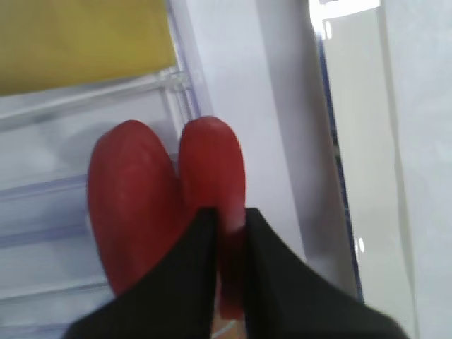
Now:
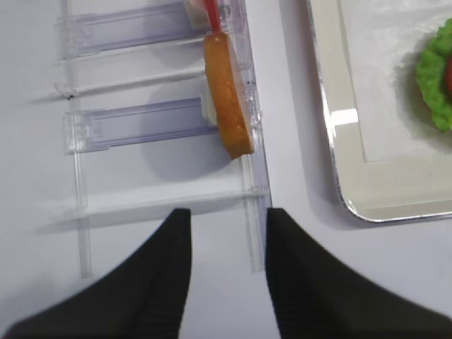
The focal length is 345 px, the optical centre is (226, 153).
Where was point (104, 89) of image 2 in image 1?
[19, 298]
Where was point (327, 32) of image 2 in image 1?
[371, 226]
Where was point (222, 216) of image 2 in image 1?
out of view
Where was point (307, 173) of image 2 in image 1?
out of view
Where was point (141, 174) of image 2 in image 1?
out of view
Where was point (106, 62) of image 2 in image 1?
[11, 261]
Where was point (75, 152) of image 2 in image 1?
out of view
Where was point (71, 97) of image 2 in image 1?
out of view
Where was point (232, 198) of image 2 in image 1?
out of view
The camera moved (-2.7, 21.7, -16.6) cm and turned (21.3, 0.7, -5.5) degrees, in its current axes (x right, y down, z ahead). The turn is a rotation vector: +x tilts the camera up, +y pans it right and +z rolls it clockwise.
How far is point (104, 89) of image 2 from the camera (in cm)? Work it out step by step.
Same point in image 1: (19, 298)
Lens distortion: small
Corrected for the turn = (19, 298) rotated by (-21.3, -0.7, 5.5) degrees = (-67, 459)
Shift in y = 459 - 89 = 370 px
Pixels from centre = 459 - 153 = 306 px
Depth = (focal length · move down - pixels from centre · move ahead) / shift = (345 · 21.7 - 306 · (-16.6)) / 370 = (7486.5 - (-5079.6)) / 370 = 12566.1 / 370 = 34.0 cm
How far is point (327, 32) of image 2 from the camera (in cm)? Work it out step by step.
Same point in image 1: (371, 226)
Lens distortion: small
Corrected for the turn = (371, 226) rotated by (-21.3, -0.7, 5.5) degrees = (376, 395)
Shift in y = 395 - 32 = 363 px
Pixels from centre = 395 - 153 = 242 px
Depth = (focal length · move down - pixels from centre · move ahead) / shift = (345 · 21.7 - 242 · (-16.6)) / 363 = (7486.5 - (-4017.2)) / 363 = 11503.7 / 363 = 31.7 cm
